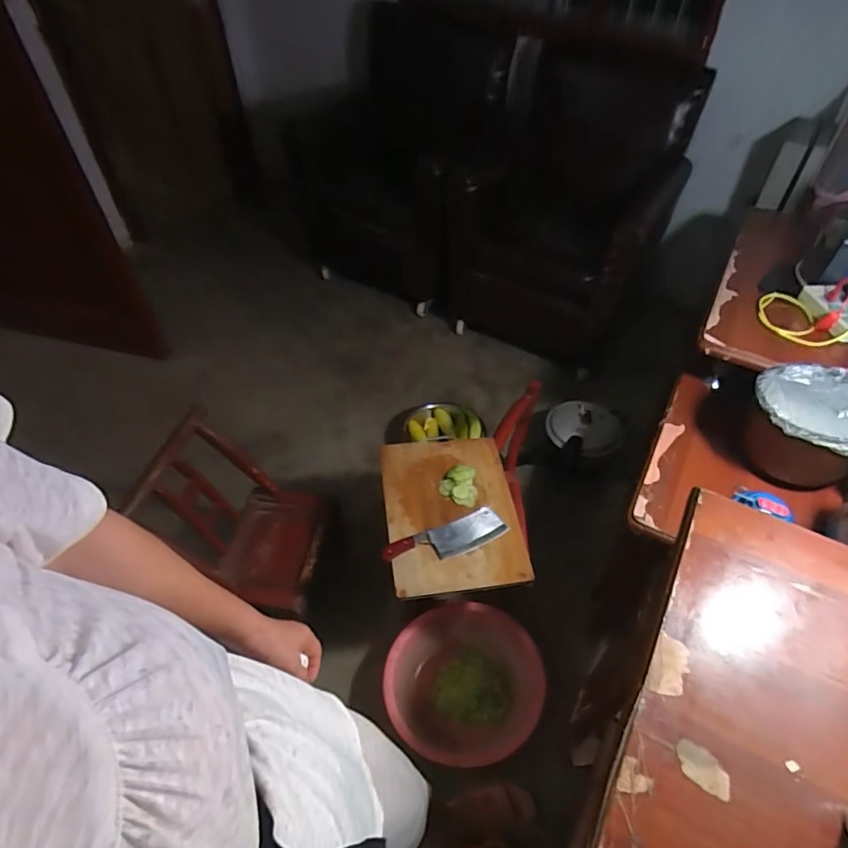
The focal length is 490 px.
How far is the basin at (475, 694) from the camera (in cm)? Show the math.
Endpoints: (463, 600), (463, 769)
True span ≈ 41.2 cm
Span in the image = 769 - 600 = 169 px
Depth = focal length · true span / span in the image = 490 · 41.2 / 169 = 119.5 cm
